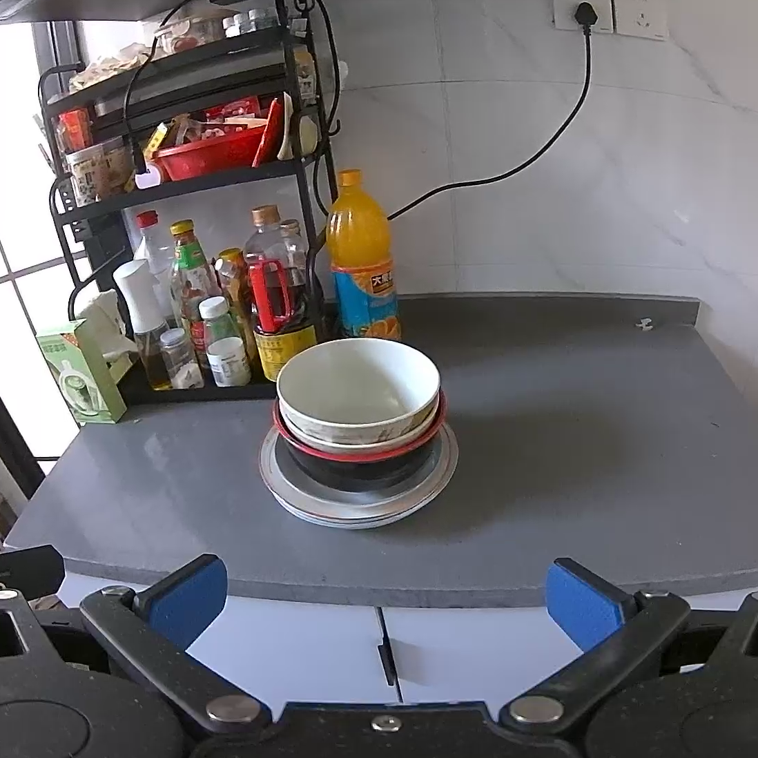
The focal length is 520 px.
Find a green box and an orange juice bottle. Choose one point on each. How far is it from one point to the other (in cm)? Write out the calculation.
Green box: pixel (86, 381), depth ≈ 63.3 cm
Orange juice bottle: pixel (358, 237), depth ≈ 55.6 cm
Gap across the image ≈ 41.7 cm
Depth gap = 63.3 - 55.6 = 7.7 cm
Distance = √(gap across the image² + depth gap²) = √(41.7² + 7.7²) = 42.4 cm
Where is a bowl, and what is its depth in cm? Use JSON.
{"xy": [346, 390], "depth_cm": 51.4}
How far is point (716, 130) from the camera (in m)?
0.52
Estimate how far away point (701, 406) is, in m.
0.57
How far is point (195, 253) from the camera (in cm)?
61.7
